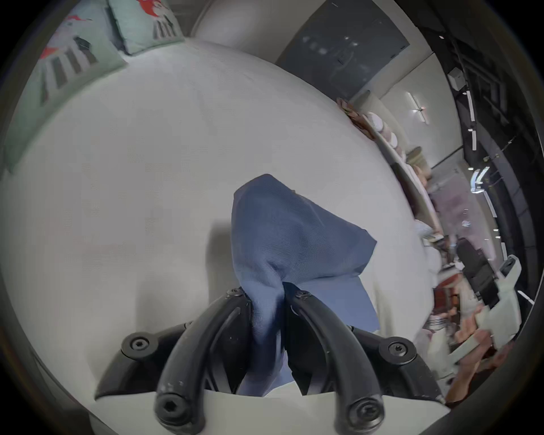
Next: the surface at <386, 123> or the surface at <250, 156>, which is closer to the camera? The surface at <250, 156>
How far back from the lens is the surface at <228, 166> (millimeters)? Roughly 204 mm
In three-dimensional space, how far apart are the surface at <386, 123> and the surface at <236, 144> (millimeters)? Roughly 3301 mm
Is the surface at <268, 93> at a shallower depth than the surface at <247, 125>? Reply YES or NO. NO
Say the depth of the surface at <236, 144>. (in millimeters) Roughly 230 mm
Give me the depth of the surface at <180, 144>. (in millimeters) Roughly 182 mm
